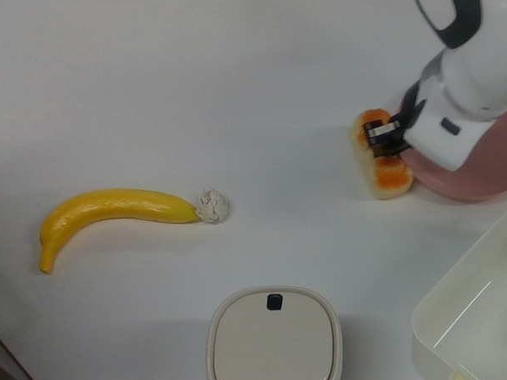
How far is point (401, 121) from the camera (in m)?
0.822
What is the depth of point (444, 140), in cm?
73.7
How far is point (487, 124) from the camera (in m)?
0.748
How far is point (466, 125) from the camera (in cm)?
74.1
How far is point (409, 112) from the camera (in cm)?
80.4
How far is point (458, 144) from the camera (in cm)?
74.1
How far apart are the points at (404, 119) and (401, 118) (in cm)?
0.5
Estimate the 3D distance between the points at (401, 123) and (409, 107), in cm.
2.5
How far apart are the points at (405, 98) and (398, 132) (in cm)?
3.9
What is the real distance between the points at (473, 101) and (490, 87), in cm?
3.4
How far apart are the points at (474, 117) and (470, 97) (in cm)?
2.6
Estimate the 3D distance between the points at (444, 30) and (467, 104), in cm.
7.6
